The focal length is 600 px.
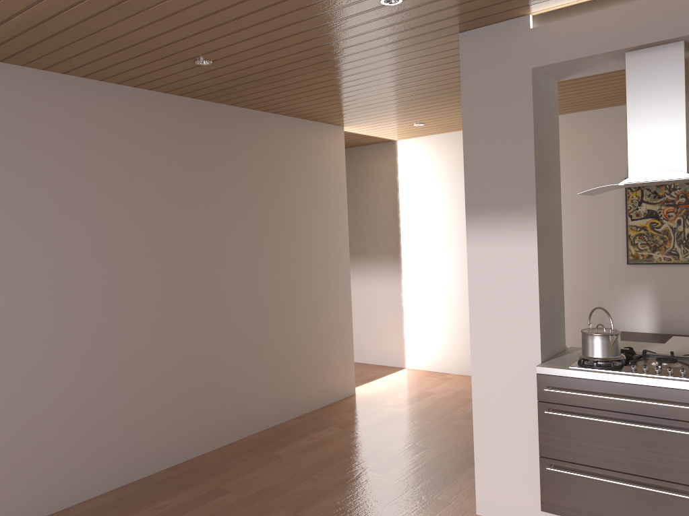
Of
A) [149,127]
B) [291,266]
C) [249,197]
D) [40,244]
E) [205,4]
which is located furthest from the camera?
[291,266]

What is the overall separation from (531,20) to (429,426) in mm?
3241

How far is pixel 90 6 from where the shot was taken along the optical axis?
2.70 meters

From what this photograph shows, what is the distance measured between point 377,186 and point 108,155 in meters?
3.82

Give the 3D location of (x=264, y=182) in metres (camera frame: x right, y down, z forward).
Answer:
(-0.68, -0.64, 5.10)

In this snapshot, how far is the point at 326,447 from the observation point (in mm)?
4574

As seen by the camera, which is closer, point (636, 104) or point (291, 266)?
point (636, 104)

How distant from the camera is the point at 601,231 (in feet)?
18.7

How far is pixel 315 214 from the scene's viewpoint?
18.4ft

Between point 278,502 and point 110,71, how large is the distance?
9.37ft

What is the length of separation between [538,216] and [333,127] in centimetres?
314

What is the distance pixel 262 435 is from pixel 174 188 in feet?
6.96

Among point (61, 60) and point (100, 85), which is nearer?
point (61, 60)

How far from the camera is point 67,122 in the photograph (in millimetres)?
3747

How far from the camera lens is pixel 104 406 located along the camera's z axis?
3.92m

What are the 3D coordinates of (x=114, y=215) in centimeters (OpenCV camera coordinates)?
(-154, -28, 399)

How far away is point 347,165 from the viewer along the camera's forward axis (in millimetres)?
7488

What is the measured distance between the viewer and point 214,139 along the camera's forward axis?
4674 mm

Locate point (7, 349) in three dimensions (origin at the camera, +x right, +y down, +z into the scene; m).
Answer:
(-1.94, 0.53, 3.45)

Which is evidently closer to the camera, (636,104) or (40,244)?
(636,104)

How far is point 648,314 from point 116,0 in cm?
502

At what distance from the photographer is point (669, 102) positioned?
2752 millimetres

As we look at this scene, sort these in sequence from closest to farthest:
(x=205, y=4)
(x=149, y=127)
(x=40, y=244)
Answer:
(x=205, y=4) < (x=40, y=244) < (x=149, y=127)
